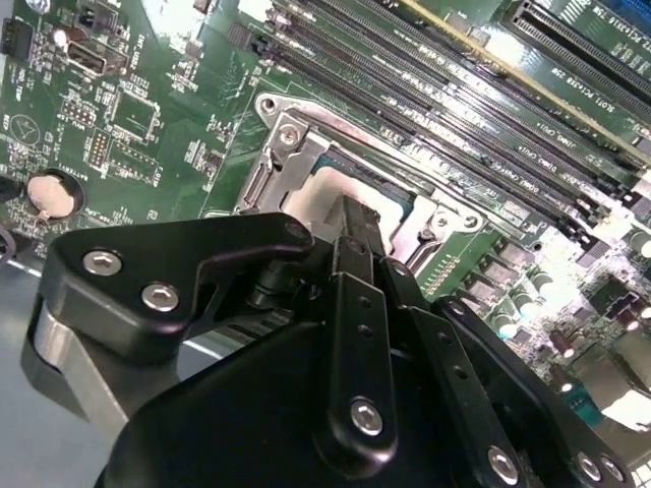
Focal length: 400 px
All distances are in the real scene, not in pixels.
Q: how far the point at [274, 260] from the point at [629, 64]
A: Roughly 140 mm.
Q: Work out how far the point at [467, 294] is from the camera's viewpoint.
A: 185 mm or so.
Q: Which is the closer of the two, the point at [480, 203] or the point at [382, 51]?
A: The point at [382, 51] is closest.
